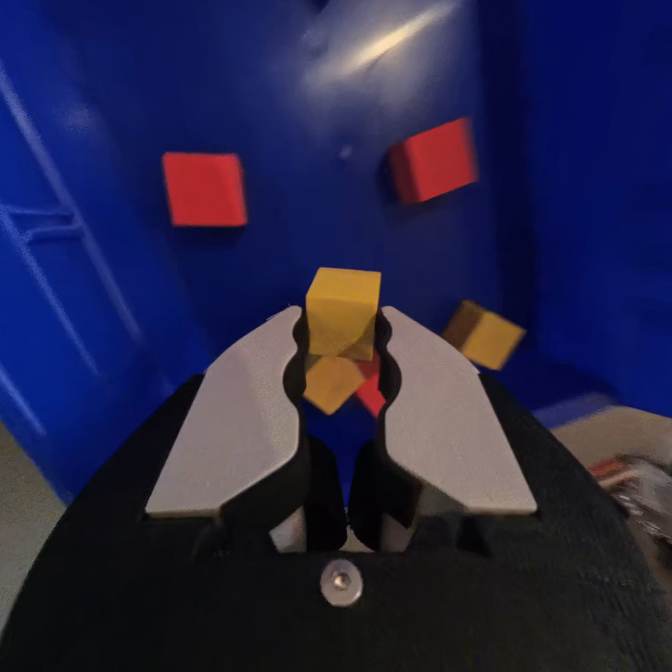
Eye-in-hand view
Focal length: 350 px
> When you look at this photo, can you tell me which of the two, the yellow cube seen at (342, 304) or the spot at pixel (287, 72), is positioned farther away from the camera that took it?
spot at pixel (287, 72)
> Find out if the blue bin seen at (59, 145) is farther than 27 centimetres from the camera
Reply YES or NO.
NO.
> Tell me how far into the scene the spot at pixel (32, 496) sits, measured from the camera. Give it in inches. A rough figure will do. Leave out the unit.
8
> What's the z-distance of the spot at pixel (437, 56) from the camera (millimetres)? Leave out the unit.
155
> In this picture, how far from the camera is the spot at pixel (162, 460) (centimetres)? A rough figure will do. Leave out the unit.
7
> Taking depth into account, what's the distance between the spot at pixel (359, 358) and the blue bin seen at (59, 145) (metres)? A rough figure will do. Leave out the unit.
0.12
